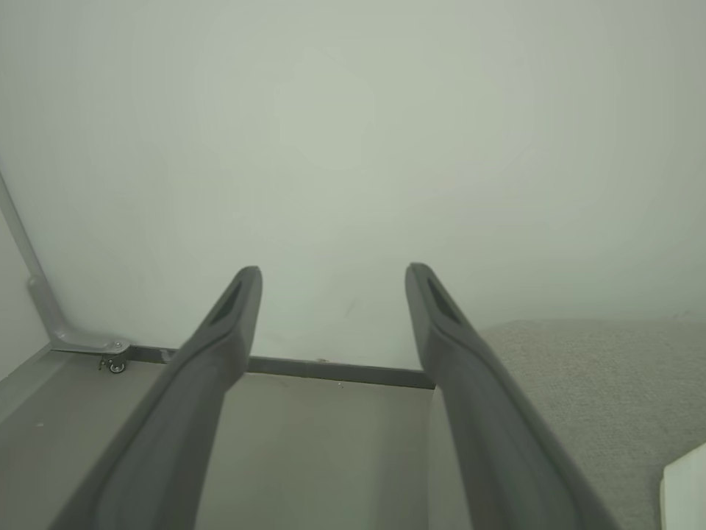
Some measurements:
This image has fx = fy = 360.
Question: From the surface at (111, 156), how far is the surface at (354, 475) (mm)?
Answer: The distance is about 764 millimetres.

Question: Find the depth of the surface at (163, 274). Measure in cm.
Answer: 78.3 centimetres, roughly.

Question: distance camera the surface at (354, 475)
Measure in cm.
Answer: It's 63.3 centimetres away.

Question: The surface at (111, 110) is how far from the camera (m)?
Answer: Depth: 0.644 metres.

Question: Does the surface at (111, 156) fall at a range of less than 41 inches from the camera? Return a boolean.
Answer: True

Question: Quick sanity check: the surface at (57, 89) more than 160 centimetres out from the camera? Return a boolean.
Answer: False

